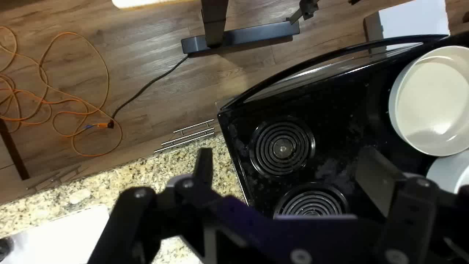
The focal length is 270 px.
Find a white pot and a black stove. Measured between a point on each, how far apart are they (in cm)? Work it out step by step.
White pot: pixel (436, 101), depth ≈ 74.0 cm
Black stove: pixel (341, 121), depth ≈ 71.7 cm
Difference in the image plane ≈ 27.7 cm
Depth difference = 74.0 - 71.7 = 2.3 cm
Distance = √(difference in the image plane² + depth difference²) = √(27.7² + 2.3²) = 27.8 cm
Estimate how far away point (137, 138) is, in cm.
157.6
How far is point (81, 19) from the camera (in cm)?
146.3
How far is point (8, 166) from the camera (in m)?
1.477
